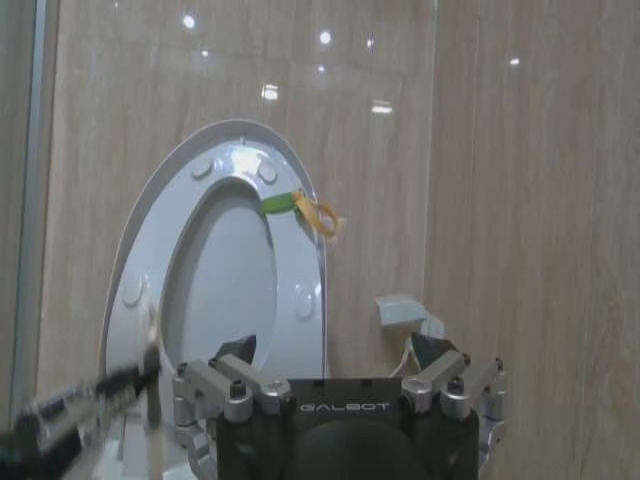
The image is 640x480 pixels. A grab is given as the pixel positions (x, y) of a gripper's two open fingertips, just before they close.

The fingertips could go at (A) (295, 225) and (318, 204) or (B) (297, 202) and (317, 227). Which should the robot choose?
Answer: A

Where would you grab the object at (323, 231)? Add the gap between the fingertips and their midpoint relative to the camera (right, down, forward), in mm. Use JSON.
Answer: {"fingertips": [[300, 227], [317, 206]], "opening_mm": 43, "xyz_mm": [-25, -35, 602]}

